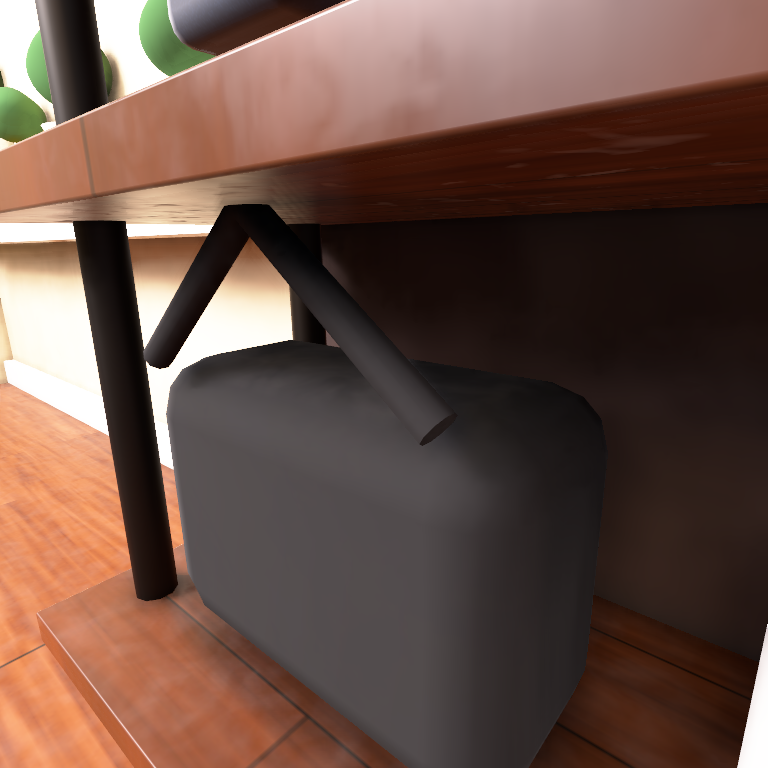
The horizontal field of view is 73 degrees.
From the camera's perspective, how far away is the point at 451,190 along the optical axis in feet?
0.786

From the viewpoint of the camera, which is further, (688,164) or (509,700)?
(509,700)

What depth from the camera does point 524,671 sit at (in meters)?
0.292

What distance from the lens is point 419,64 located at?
0.380 ft

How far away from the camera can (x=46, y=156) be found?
264 millimetres

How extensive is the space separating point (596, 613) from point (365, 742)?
0.865ft

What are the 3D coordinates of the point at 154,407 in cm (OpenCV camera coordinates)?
(-84.9, 8.7, 192.3)

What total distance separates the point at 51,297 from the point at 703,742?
2.756 meters

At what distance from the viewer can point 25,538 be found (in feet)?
4.614

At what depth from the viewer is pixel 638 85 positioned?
89mm

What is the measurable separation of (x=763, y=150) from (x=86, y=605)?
25.64 inches

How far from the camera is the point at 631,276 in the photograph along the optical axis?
0.457 m

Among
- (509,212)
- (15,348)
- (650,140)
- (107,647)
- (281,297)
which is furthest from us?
(15,348)

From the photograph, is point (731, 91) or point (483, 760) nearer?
point (731, 91)

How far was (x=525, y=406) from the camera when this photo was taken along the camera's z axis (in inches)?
12.24

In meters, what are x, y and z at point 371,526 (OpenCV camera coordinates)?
(-0.007, 0.082, 0.298)

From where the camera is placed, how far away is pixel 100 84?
437 mm

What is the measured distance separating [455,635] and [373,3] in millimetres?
278

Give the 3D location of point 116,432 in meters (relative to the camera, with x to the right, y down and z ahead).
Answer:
(-0.258, 0.047, 0.501)

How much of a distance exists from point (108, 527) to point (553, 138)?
162.6 centimetres

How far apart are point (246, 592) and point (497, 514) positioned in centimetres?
24.9

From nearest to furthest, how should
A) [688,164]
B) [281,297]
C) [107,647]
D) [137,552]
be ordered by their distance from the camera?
[688,164] → [107,647] → [137,552] → [281,297]

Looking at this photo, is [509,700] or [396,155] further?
[509,700]
